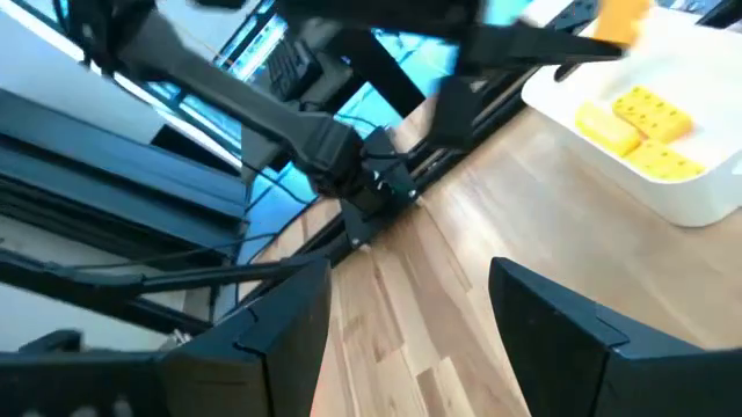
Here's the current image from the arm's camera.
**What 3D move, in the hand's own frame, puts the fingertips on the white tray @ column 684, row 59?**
Right: 281 millimeters, then up: 65 millimeters, then forward: 287 millimeters

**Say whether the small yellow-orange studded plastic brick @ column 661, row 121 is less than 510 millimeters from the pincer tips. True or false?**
True

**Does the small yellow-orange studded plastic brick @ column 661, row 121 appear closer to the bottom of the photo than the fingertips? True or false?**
False

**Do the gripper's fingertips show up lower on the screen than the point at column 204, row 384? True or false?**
False

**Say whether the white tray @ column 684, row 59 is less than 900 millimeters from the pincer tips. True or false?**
True

